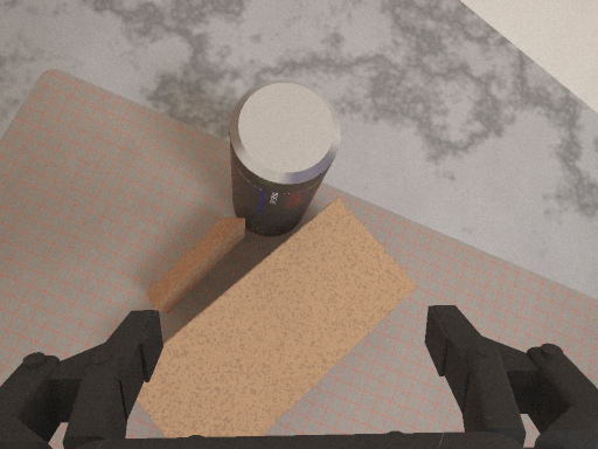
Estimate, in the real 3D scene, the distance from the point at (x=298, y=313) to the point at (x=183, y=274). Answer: Approx. 0.07 metres
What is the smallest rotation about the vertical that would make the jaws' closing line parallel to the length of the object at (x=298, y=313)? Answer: Approx. 40 degrees
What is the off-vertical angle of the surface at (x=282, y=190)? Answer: Approx. 0 degrees
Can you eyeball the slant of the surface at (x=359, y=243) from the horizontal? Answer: Approx. 0 degrees
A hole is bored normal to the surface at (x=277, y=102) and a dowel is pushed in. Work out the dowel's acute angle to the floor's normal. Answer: Approx. 0 degrees
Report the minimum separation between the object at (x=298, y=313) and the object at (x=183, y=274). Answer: Approx. 0.02 metres
